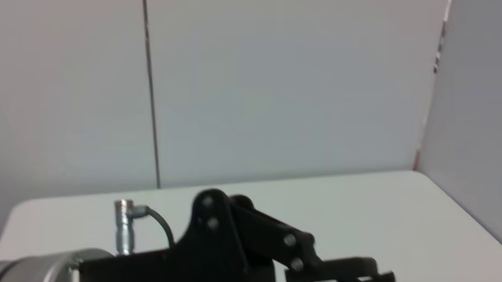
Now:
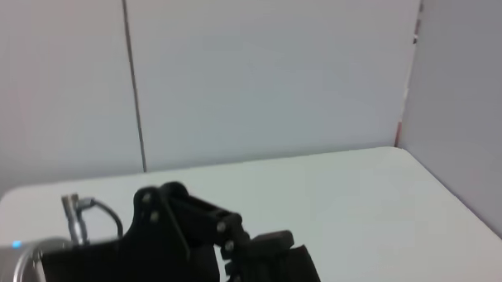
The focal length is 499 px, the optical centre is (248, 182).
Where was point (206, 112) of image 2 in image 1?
[223, 129]
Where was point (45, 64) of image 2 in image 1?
[64, 75]
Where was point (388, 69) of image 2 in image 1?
[409, 92]
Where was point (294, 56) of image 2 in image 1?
[314, 76]
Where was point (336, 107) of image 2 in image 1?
[355, 130]
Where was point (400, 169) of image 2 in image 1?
[420, 195]
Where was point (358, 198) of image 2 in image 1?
[377, 223]
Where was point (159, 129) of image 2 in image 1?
[175, 145]
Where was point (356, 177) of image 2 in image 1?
[375, 201]
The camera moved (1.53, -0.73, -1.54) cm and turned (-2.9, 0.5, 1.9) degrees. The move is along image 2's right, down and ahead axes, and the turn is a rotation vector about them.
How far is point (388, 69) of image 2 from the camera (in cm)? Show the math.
In image 1: (409, 92)
Lens distortion: small
Corrected for the turn = (409, 92) rotated by (2.9, -0.5, -1.9) degrees = (402, 61)
Parallax in x = 402 − 388 = 14 px
Pixels from centre = 402 − 248 = 154 px
Depth = (focal length × move right − pixels from centre × move ahead) ÷ parallax = (499 × 1.53 − 154 × (-1.54)) ÷ 14 = (763.47 − (-237.16)) ÷ 14 = 1000.63 ÷ 14 = 71.5 cm
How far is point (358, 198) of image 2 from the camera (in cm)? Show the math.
In image 1: (377, 223)
Lens distortion: small
Corrected for the turn = (377, 223) rotated by (2.9, -0.5, -1.9) degrees = (373, 193)
Parallax in x = 373 − 358 = 15 px
Pixels from centre = 373 − 248 = 125 px
Depth = (focal length × move right − pixels from centre × move ahead) ÷ parallax = (499 × 1.53 − 125 × (-1.54)) ÷ 15 = (763.47 − (-192.5)) ÷ 15 = 955.97 ÷ 15 = 63.7 cm
